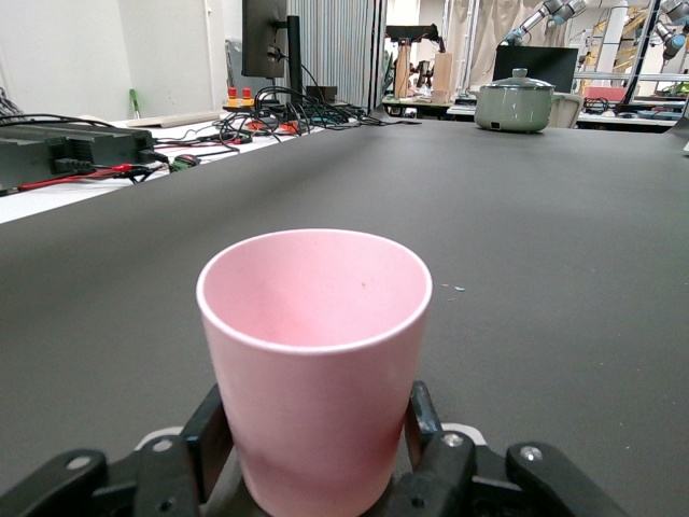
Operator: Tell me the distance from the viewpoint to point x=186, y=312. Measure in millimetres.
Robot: 260
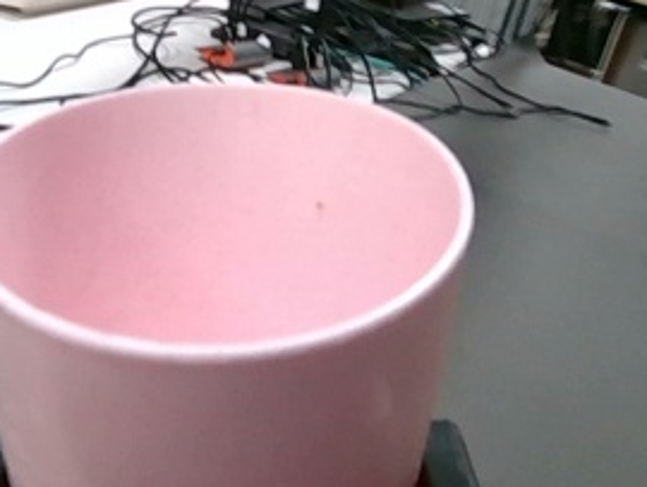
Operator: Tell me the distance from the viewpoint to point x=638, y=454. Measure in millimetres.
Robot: 633
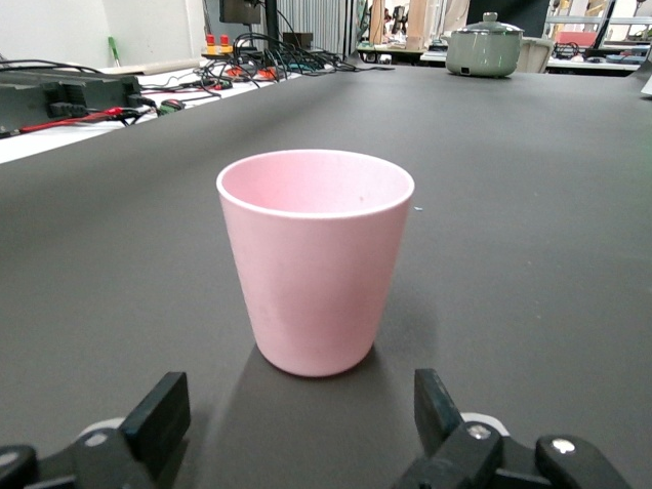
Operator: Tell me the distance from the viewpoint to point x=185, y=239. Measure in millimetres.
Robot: 279
